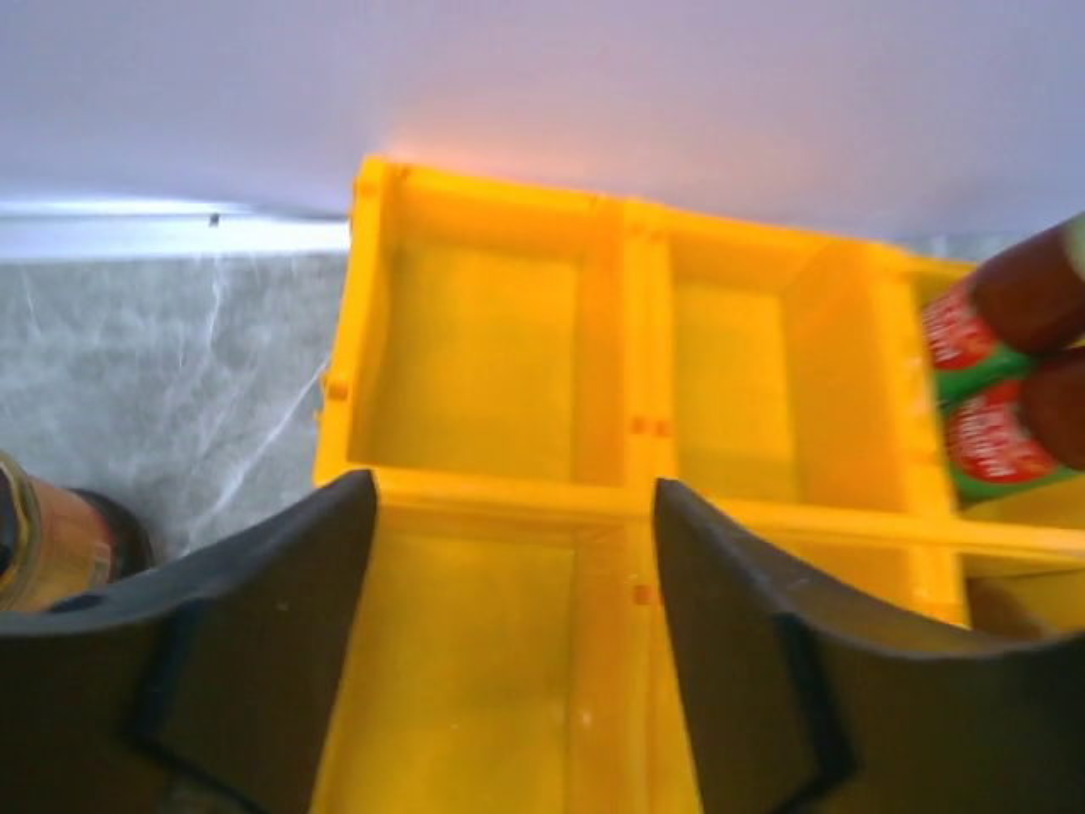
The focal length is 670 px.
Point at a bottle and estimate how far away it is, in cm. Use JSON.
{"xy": [1014, 312], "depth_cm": 28.1}
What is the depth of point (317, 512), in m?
0.115
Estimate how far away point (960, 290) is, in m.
0.307
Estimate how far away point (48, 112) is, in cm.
26.1
